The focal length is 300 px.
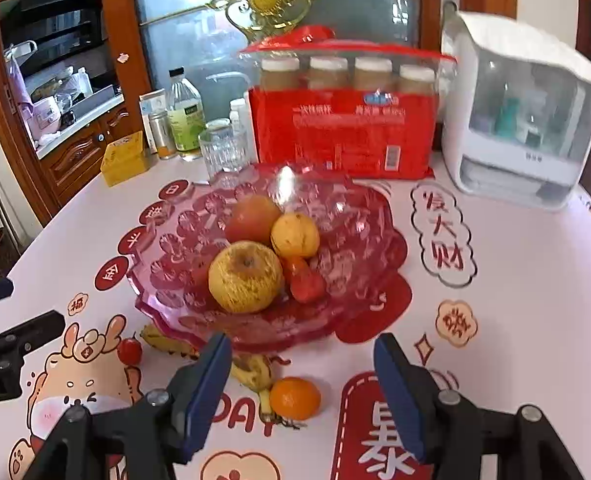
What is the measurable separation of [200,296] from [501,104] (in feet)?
1.619

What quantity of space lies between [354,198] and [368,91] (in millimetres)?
169

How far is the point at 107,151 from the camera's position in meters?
0.598

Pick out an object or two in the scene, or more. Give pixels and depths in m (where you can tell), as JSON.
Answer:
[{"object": "yellow pear", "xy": [246, 276], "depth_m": 0.259}, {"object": "tangerine", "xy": [295, 397], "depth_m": 0.201}, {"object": "red apple", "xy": [252, 218], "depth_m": 0.326}, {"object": "pink glass bowl", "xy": [360, 237]}]

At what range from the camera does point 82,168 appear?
1233 millimetres

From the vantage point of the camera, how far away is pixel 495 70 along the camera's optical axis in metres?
0.302

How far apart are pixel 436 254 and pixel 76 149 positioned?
62.91 inches

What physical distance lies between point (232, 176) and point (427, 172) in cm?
32.8

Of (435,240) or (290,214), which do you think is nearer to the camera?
(290,214)

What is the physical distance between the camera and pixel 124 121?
1.489 m

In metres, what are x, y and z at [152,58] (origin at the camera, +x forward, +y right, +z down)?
(0.557, -0.340, -0.437)

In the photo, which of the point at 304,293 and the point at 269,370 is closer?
the point at 269,370

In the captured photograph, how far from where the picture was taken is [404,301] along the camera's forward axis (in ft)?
0.977

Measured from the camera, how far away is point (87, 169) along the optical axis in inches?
49.80

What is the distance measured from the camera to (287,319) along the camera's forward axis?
0.881ft

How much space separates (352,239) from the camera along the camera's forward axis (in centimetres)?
32.5

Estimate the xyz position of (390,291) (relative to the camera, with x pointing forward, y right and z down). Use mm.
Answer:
(310, 103, 55)

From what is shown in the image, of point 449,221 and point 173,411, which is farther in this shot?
point 449,221
